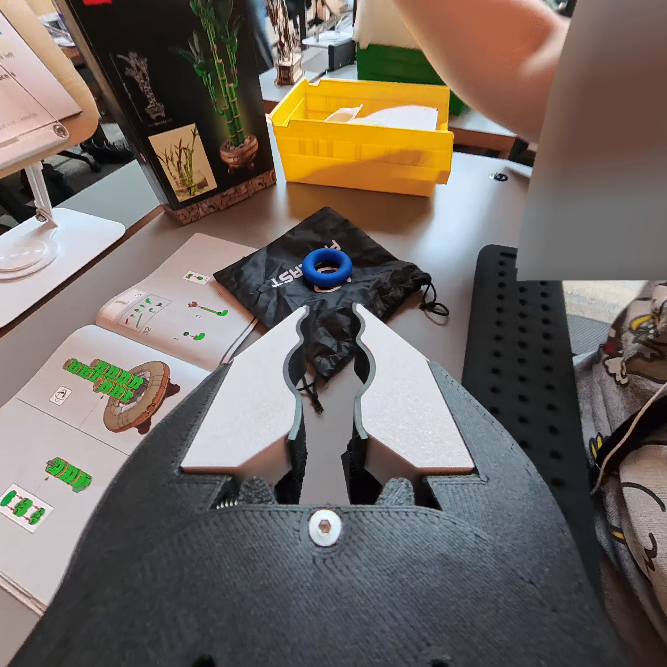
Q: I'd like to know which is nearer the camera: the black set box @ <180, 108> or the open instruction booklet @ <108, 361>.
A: the open instruction booklet
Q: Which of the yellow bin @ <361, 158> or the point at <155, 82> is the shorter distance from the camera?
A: the point at <155, 82>
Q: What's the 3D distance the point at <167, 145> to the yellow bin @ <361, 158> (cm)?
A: roughly 28.0 cm
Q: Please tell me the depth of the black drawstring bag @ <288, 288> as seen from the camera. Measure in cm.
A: roughly 35.5 cm
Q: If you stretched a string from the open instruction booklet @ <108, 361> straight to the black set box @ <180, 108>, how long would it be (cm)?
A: roughly 32.2 cm
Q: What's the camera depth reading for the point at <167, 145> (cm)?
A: roughly 36.8 cm
